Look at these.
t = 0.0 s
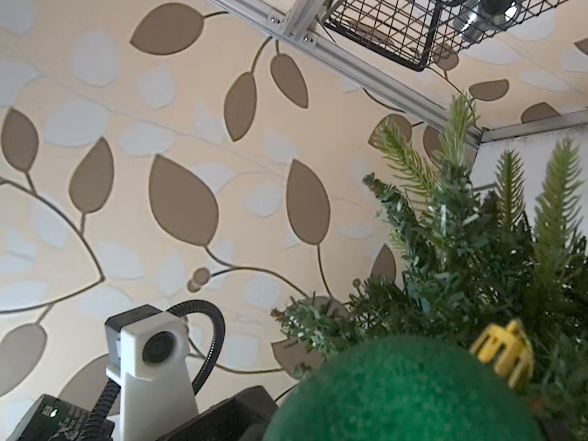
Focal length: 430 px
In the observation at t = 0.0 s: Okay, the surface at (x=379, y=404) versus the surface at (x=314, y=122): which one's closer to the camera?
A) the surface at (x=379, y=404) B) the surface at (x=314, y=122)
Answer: A
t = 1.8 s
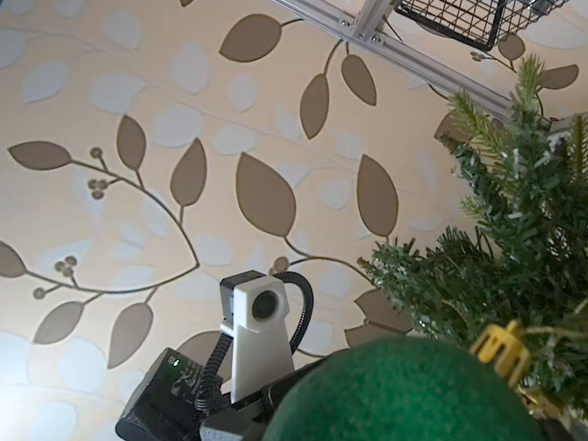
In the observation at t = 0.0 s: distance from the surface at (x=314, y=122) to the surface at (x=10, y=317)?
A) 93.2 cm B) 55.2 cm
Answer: B
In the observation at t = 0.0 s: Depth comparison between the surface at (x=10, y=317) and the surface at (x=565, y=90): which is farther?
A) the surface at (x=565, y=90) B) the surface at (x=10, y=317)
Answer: B
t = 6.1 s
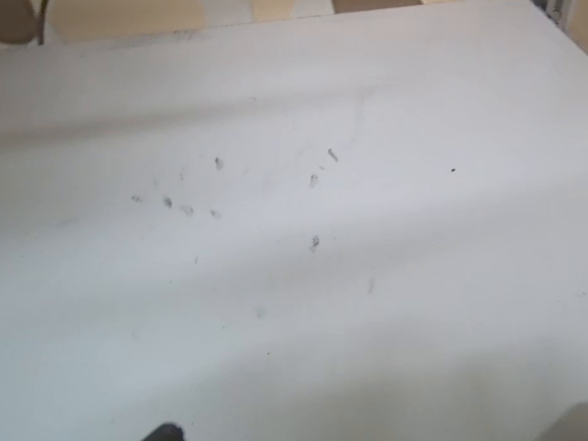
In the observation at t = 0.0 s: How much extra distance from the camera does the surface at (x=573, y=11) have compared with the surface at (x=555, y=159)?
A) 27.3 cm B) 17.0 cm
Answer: A
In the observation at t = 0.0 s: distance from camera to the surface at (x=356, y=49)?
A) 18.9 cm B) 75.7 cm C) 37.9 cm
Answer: B
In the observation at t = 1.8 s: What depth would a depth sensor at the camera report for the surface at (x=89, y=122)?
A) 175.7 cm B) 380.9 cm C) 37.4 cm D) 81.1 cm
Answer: D
